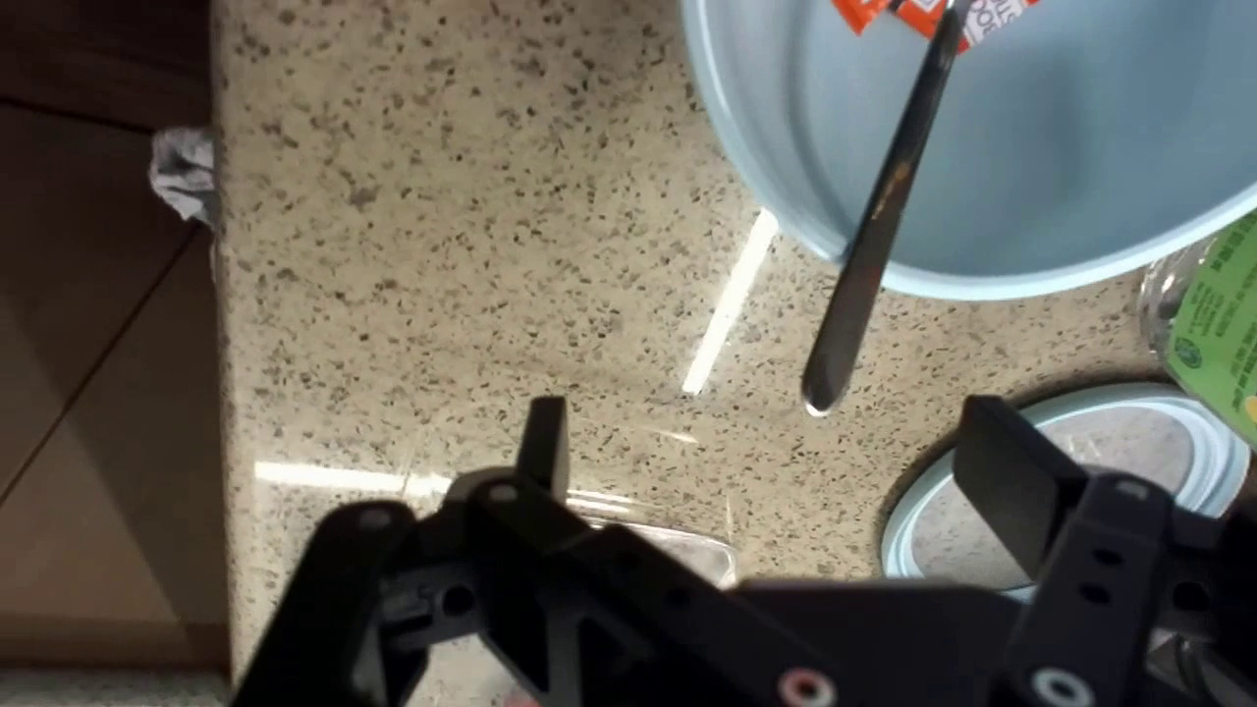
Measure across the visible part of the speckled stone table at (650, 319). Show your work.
True size ≈ 36.4 cm
Edges: (225, 333), (1121, 305)
Size in pixels = sqrt((1121 - 225)^2 + (333 - 305)^2) = 896 px
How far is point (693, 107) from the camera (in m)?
0.23
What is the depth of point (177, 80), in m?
0.97
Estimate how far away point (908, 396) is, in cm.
32.9
